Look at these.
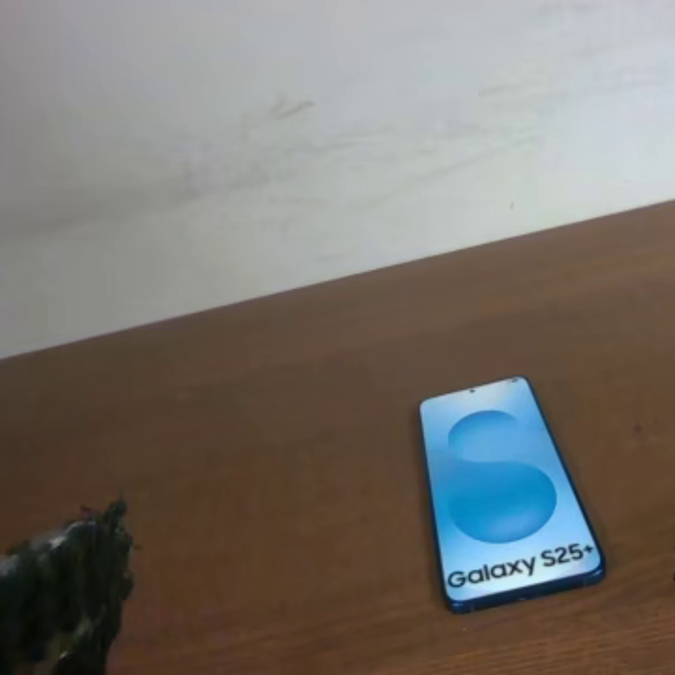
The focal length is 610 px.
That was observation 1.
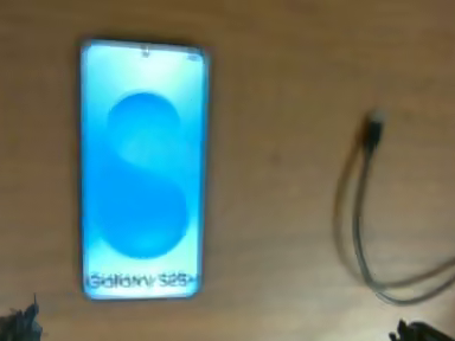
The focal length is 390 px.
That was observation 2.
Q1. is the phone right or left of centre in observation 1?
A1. right

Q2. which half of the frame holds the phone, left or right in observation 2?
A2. left

